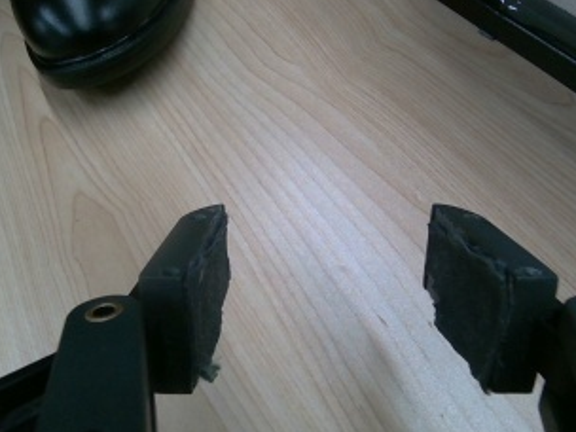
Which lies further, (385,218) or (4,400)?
(385,218)

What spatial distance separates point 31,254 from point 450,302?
180 mm

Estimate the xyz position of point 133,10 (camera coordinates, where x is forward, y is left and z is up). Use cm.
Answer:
(20.2, 7.6, 10.1)

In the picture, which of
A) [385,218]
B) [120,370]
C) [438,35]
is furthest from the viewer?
[438,35]

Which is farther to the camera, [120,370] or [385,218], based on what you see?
[385,218]

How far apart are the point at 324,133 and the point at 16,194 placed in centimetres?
15.4

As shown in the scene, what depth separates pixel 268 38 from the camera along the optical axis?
0.779 ft

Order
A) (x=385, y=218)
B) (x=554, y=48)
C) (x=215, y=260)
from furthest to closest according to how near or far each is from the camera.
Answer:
1. (x=554, y=48)
2. (x=385, y=218)
3. (x=215, y=260)

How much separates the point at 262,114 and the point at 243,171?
0.035m

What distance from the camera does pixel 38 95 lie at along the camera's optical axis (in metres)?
0.234

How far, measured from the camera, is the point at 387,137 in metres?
0.197

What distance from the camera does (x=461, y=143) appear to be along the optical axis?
0.628 feet

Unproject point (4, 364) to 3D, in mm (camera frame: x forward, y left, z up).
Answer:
(164, 112, -59)

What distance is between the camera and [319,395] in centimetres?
14.7

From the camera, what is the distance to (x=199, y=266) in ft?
0.244

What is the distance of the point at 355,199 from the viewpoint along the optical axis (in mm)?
183

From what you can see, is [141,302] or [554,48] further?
[554,48]

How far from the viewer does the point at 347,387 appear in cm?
14.7

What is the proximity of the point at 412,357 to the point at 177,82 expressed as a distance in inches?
7.18

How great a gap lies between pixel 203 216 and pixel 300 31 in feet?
0.603

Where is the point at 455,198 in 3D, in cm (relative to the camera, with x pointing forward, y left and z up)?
(17.8, -7.3, 0.8)

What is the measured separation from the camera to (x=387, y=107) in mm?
206

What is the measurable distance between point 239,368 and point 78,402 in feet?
0.357
